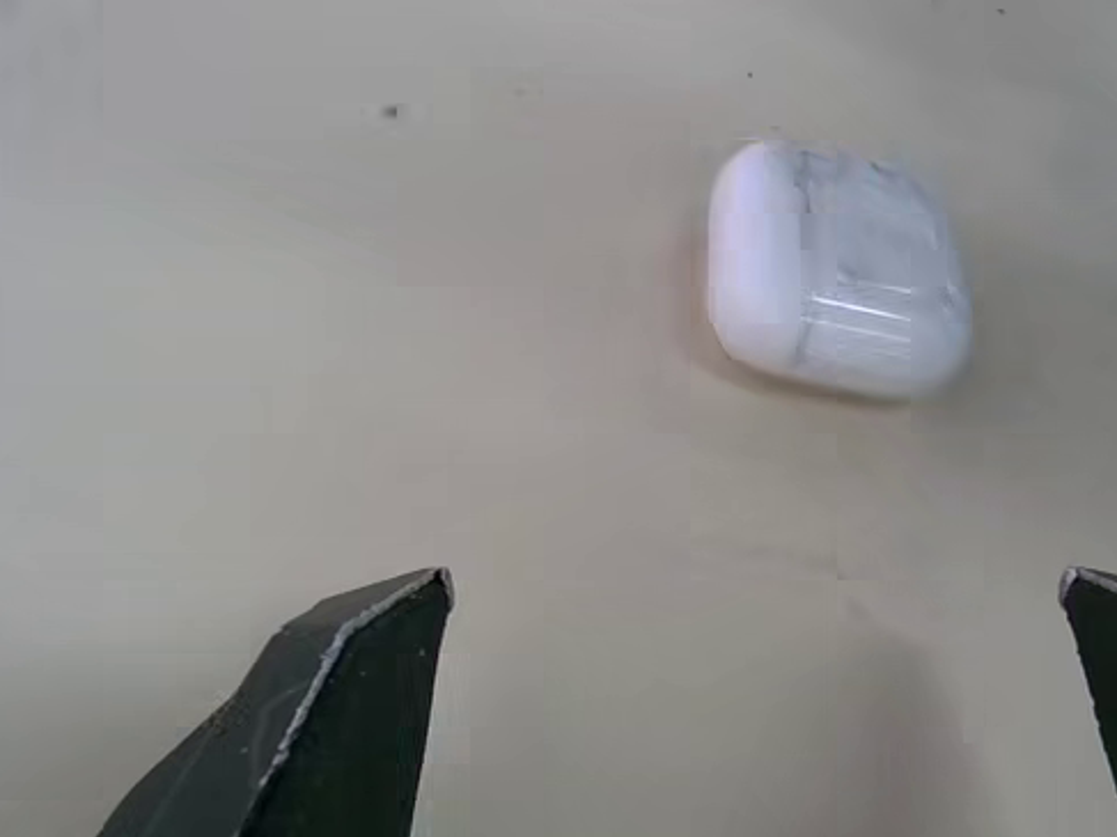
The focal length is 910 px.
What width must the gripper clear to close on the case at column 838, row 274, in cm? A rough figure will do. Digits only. 4
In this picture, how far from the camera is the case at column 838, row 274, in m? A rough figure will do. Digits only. 0.14
